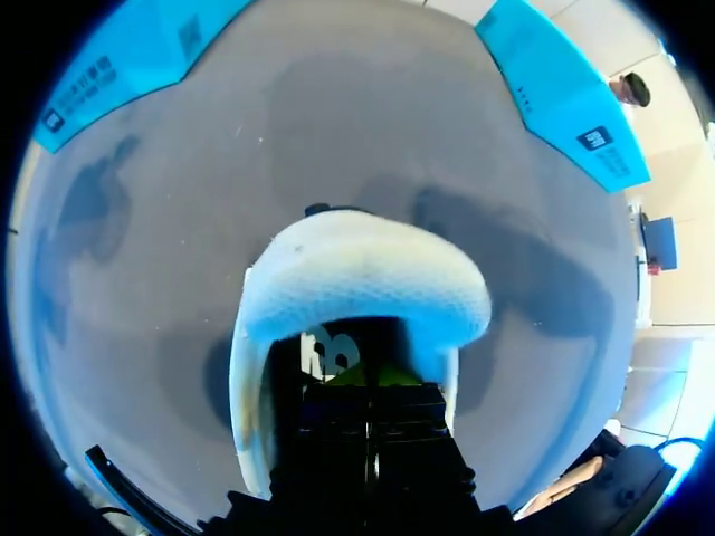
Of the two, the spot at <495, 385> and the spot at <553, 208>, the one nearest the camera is the spot at <495, 385>.
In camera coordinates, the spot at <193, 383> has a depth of 116 millimeters.
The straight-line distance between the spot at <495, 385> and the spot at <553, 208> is 217 millimeters.
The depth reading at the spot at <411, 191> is 164 millimeters.
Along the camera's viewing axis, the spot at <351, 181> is 153 millimeters out.
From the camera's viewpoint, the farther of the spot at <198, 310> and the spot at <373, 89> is the spot at <373, 89>.
